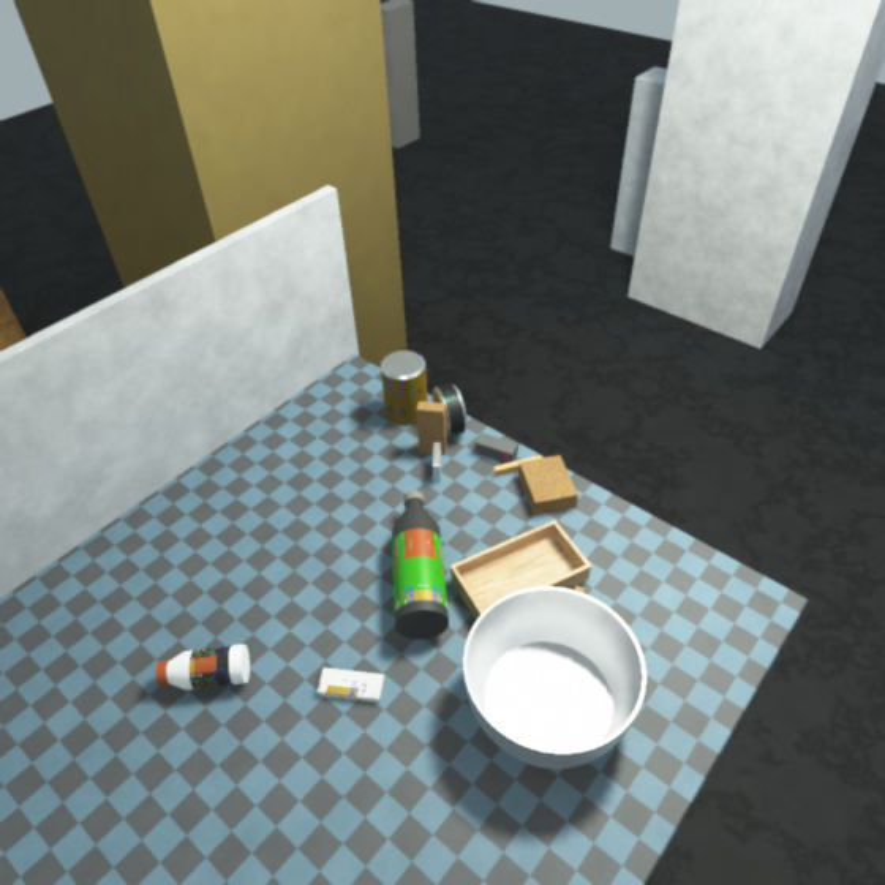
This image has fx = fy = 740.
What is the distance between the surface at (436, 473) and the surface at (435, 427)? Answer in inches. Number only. 2.9
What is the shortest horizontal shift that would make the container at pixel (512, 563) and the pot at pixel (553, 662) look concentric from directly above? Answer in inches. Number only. 7.1
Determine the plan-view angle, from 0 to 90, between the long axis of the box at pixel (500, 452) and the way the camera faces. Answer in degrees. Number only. 62
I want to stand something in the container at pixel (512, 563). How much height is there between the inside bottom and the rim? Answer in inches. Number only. 1.1
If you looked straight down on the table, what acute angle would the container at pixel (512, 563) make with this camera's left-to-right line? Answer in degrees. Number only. 27
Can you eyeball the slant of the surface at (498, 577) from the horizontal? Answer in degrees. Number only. 0
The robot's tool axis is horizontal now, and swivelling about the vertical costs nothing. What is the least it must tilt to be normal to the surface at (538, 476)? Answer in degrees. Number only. 90
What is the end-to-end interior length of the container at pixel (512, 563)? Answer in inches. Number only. 6.4
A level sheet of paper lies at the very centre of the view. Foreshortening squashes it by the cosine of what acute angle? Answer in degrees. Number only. 45
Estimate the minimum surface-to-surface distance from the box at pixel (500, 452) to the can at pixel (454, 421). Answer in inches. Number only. 1.0
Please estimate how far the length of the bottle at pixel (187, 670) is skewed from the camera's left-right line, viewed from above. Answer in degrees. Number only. 7
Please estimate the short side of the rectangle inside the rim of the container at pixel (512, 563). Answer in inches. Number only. 3.2
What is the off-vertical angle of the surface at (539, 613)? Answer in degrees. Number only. 14
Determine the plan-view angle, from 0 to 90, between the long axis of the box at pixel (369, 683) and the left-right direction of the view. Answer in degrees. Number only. 8
